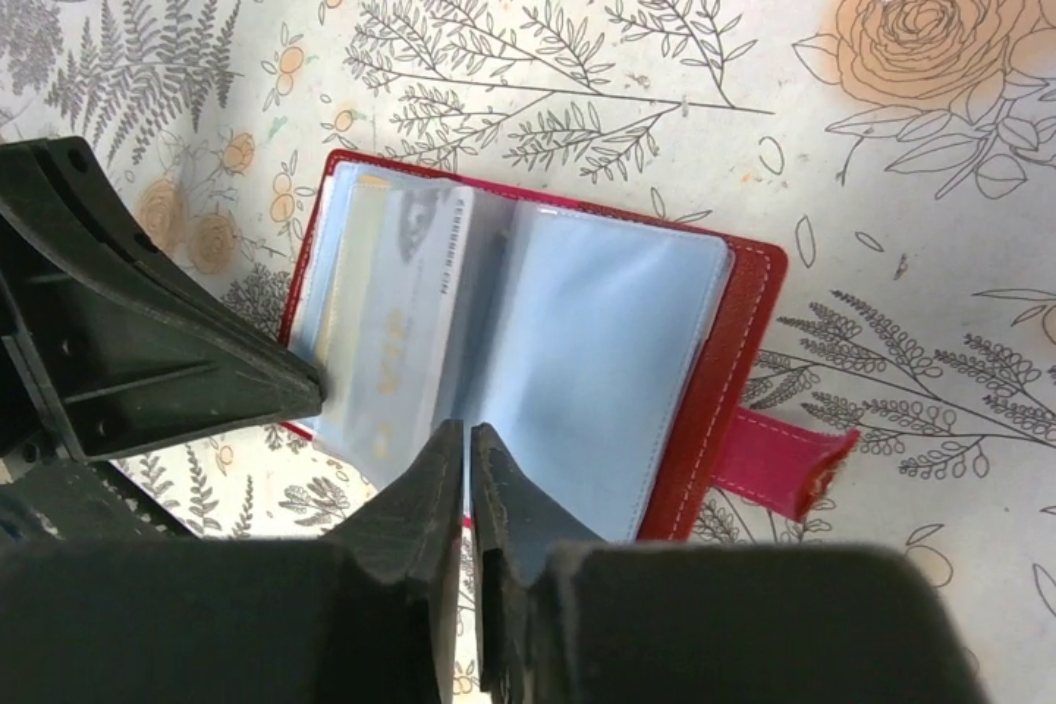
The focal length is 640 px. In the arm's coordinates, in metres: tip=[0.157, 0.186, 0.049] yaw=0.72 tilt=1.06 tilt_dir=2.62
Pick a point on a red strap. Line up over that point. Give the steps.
Red strap: pixel (781, 461)
Going straight down, the gripper lands at: (532, 434)
Gap right in the image ≈ 0.064 m
Gap up in the image ≈ -0.007 m
Image right, in the arm's axes = (cos(yaw), sin(yaw)) = (cos(0.72), sin(0.72)) = (0.752, 0.659)
Image up, in the arm's axes = (-sin(yaw), cos(yaw)) = (-0.659, 0.752)
Move = gap right × image right + gap up × image up = 0.064 × (0.752, 0.659) + (-0.007) × (-0.659, 0.752) = (0.053, 0.037) m
New position = tip + move = (0.157, 0.186) + (0.053, 0.037) = (0.210, 0.223) m
Distance to move = √(0.053² + 0.037²) = 0.065 m
Already lined up (within 0.02 m)? 0.065 ≥ 0.02, so no
